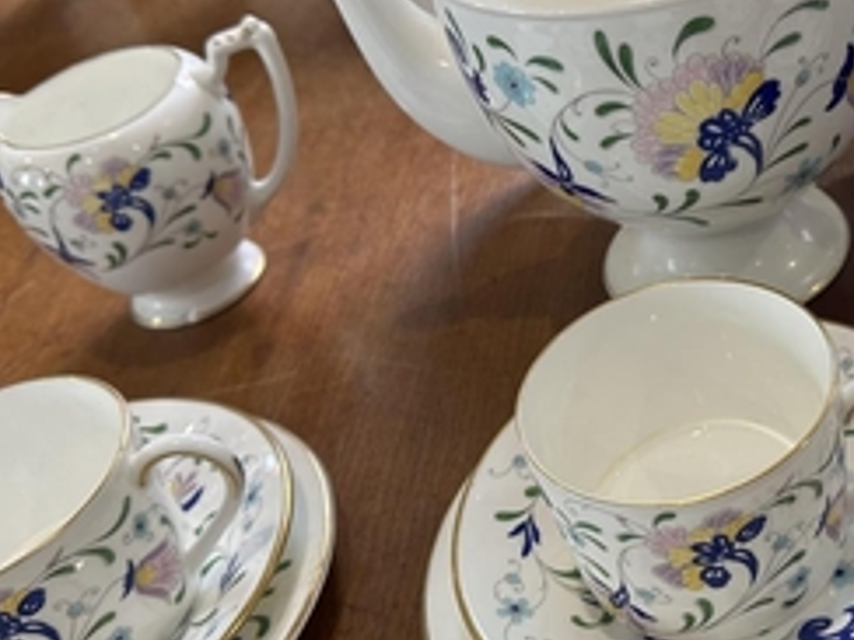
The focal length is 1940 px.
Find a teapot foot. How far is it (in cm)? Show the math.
Position in the image: (740, 253)
Endpoints: (607, 264), (848, 243)
Size in the image = sqrt((848 - 607)**2 + (264 - 243)**2) = 242 px
Actual size ~ 7.5 cm
Depth = focal length * actual size / size in the image = 1940 * 7.5 / 242 = 60.1 cm
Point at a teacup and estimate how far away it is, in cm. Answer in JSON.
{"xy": [705, 456], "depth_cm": 51.9}
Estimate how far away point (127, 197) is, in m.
0.61
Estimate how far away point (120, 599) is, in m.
0.49
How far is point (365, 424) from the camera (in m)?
0.59
